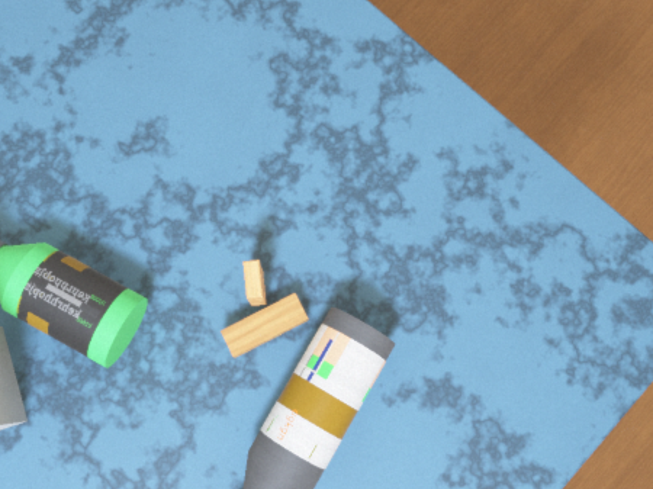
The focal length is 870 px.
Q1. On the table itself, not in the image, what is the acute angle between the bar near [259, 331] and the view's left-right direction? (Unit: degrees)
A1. 27

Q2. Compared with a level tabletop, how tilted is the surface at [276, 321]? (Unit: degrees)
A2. 0

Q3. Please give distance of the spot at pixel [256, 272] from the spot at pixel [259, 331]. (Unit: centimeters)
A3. 6.2

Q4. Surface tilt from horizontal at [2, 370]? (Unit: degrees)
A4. 90

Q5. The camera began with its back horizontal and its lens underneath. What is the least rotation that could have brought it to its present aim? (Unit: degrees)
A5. 9

